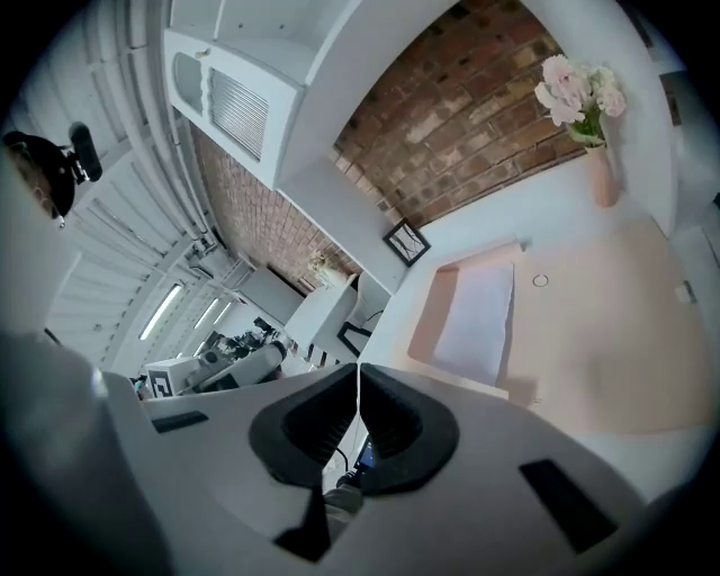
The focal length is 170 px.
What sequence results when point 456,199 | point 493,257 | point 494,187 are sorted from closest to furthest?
point 493,257 → point 494,187 → point 456,199

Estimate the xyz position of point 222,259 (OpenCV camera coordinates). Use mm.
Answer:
(-3041, -517, 3141)

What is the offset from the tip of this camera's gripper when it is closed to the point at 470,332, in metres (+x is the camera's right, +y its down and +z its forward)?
(0.219, 0.042, 0.179)

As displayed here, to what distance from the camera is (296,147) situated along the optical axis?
339 mm

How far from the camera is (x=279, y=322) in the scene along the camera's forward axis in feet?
7.434

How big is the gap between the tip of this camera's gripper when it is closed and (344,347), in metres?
1.036

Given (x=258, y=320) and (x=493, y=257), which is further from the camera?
(x=258, y=320)

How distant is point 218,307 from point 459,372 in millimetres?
5493

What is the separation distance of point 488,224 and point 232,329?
5.286m

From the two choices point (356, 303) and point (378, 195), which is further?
point (356, 303)

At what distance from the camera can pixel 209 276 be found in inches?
126.09

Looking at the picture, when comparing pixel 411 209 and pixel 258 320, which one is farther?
pixel 258 320

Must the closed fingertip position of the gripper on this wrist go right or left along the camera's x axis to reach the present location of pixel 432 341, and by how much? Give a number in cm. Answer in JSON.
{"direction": "right", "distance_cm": 15.6}

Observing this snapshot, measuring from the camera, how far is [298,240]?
1299 millimetres

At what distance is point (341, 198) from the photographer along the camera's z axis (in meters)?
0.536

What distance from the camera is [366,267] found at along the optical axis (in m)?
0.543

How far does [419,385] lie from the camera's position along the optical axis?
7.1 cm

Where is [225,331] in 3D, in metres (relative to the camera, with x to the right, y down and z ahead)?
(-3.545, 1.286, 3.718)

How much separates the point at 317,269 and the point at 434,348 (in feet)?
3.175

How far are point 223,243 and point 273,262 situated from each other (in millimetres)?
1868

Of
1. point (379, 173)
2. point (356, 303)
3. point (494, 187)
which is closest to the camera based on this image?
point (494, 187)

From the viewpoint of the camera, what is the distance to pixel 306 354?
5.881 feet

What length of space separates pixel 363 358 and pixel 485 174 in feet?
2.185

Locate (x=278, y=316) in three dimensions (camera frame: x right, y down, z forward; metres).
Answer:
(-1.164, 0.487, 2.271)

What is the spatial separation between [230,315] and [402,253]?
4.981m

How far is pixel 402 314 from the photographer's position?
1.608 ft

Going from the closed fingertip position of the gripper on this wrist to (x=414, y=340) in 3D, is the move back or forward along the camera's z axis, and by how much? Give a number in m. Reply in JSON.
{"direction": "forward", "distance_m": 0.204}
